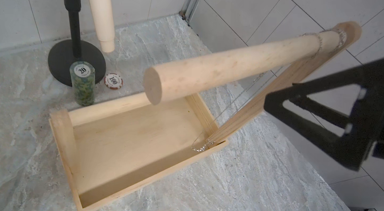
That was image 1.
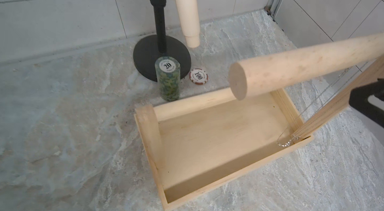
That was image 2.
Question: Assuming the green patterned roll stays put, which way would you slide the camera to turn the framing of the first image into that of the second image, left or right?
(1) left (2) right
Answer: 1

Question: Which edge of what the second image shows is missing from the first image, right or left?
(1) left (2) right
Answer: 1

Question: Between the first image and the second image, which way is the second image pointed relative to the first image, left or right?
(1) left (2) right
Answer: 1

